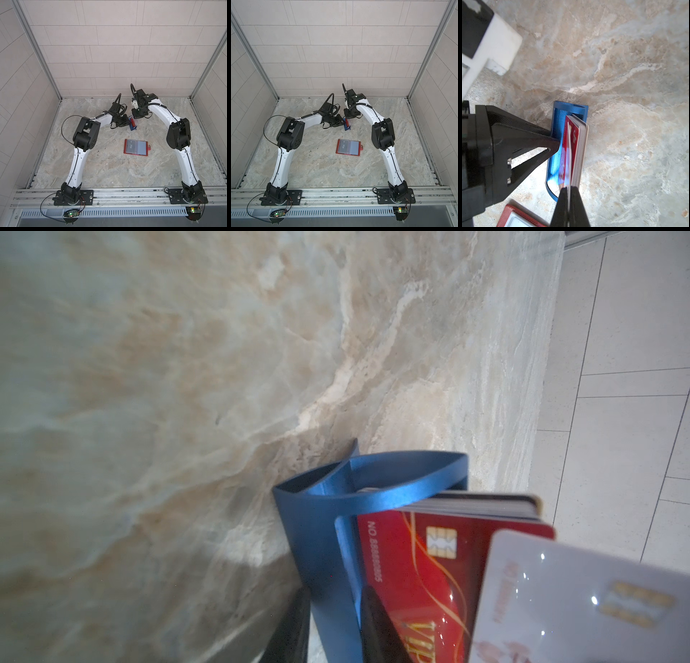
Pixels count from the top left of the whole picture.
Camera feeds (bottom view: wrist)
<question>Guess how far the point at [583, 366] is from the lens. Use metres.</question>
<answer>I'd say 0.481 metres.</answer>
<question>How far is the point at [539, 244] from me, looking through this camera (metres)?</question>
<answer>Somewhere near 0.277 metres.</answer>
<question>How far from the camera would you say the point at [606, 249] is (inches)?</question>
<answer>About 17.6 inches.</answer>
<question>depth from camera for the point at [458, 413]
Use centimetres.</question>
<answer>That's 18.1 centimetres.</answer>
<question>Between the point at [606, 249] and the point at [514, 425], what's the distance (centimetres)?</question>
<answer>~44.5 centimetres</answer>
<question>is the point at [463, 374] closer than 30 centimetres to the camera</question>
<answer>yes</answer>
